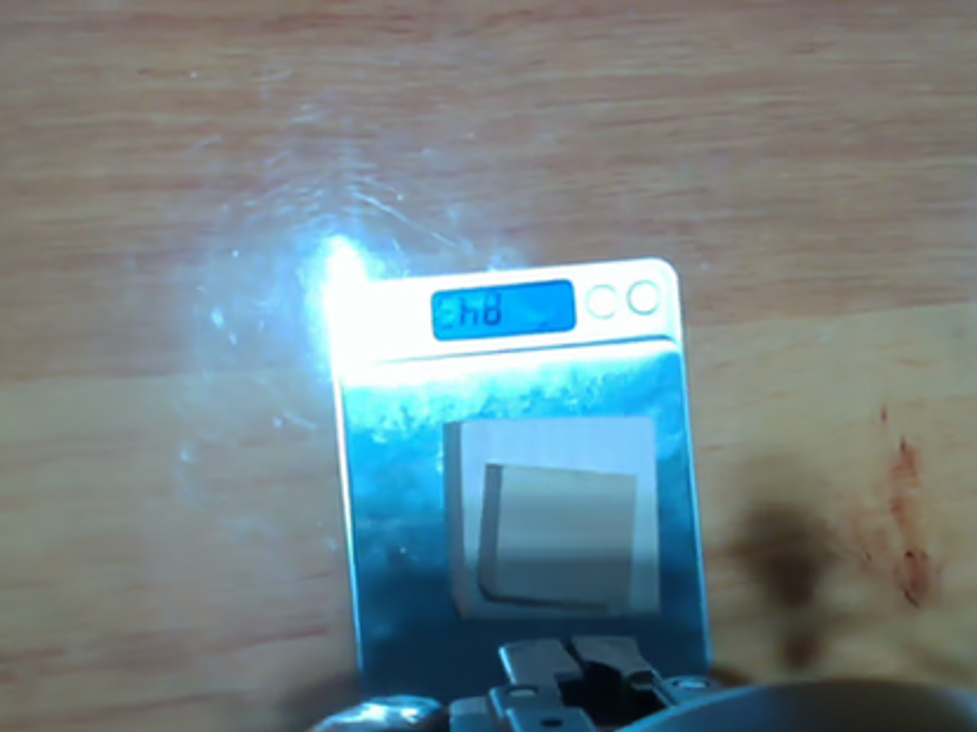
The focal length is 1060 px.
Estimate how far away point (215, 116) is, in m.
0.329
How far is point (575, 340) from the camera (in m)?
0.317
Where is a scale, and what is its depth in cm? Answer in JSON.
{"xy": [507, 368], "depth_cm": 31.6}
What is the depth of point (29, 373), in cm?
32.7
